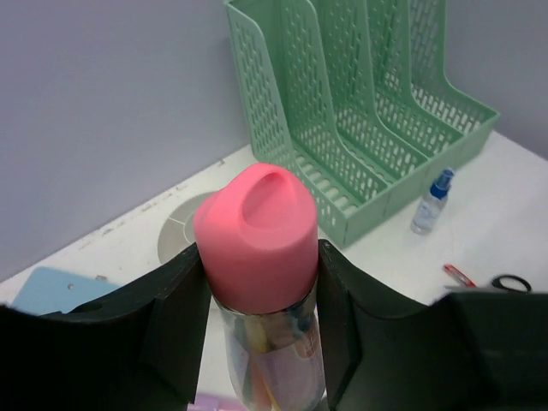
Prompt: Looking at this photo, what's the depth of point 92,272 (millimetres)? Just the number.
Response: 520

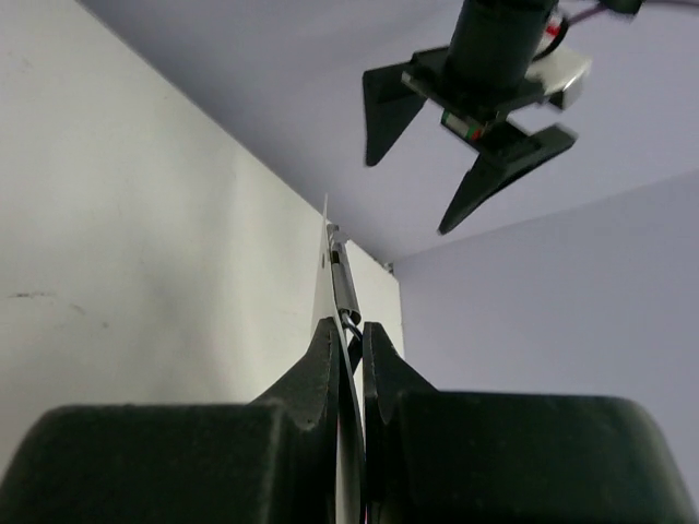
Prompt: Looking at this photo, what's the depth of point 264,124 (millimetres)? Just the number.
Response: 547

